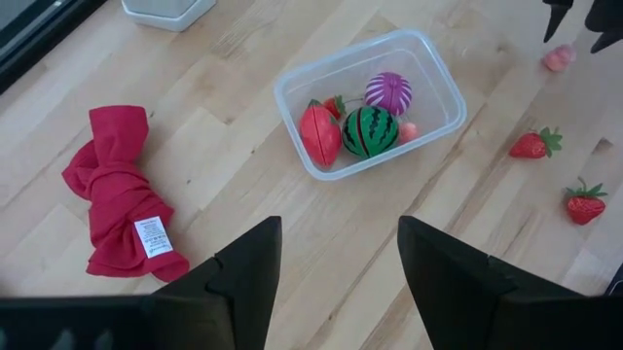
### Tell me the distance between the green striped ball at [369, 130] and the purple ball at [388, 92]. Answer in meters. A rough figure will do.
0.06 m

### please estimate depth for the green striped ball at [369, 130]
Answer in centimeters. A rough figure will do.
33 cm

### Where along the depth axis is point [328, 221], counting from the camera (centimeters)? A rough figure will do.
37 cm

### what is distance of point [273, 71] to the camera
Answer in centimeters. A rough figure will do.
41 cm

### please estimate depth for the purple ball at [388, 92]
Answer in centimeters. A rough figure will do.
36 cm

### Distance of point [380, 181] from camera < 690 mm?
yes

